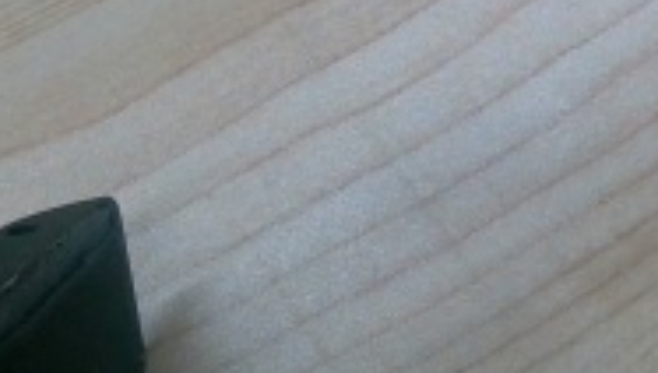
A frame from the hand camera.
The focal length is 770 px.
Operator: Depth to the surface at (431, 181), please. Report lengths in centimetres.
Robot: Estimated at 10.4 centimetres.
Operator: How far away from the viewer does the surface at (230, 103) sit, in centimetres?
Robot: 11.5 centimetres or so.
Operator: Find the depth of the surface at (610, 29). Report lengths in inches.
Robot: That's 4.3 inches.
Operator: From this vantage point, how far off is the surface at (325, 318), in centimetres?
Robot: It's about 9.8 centimetres away.
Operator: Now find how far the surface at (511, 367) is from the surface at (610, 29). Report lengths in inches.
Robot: The distance is about 2.1 inches.
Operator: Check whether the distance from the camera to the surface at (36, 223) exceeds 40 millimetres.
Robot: Yep
